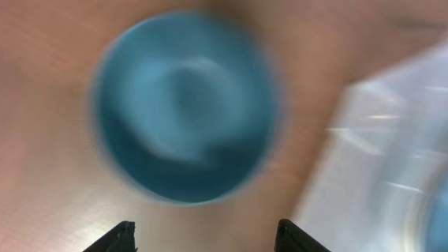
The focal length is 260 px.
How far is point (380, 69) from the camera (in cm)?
33.4
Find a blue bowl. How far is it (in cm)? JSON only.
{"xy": [186, 103], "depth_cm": 28.6}
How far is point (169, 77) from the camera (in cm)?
28.4
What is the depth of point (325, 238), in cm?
31.7
